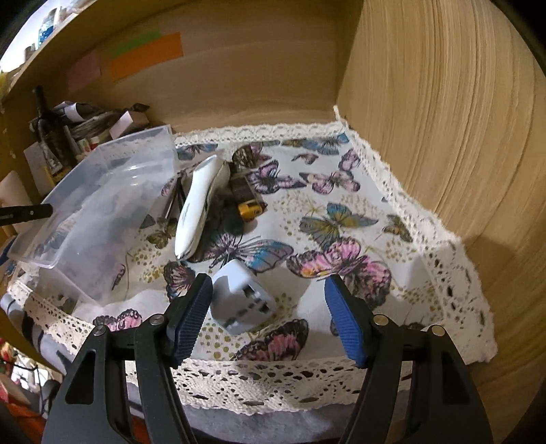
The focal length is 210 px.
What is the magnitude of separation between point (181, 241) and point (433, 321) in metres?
0.214

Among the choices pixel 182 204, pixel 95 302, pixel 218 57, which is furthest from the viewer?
pixel 218 57

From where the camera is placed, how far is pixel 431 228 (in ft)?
0.444

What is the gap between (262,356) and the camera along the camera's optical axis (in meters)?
0.109

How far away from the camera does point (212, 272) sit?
0.554ft

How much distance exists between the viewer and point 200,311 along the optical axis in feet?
0.291

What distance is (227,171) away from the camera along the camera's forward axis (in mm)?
252

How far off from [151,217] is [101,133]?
31.9 centimetres

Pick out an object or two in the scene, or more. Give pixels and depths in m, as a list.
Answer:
- white plug adapter (244, 301): 0.123 m

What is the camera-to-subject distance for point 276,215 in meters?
0.214

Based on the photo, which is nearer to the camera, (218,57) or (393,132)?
(393,132)

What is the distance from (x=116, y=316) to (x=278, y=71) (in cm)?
46.9

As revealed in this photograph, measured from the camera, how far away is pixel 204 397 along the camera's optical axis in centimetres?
9.0

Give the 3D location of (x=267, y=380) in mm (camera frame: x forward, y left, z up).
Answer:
(99, 0, -89)

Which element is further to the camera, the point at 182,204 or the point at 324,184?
the point at 324,184

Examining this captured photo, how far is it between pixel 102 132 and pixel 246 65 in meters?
0.349

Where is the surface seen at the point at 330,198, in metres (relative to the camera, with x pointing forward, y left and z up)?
(0.230, -0.071, 0.032)

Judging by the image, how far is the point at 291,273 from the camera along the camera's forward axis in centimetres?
16.2
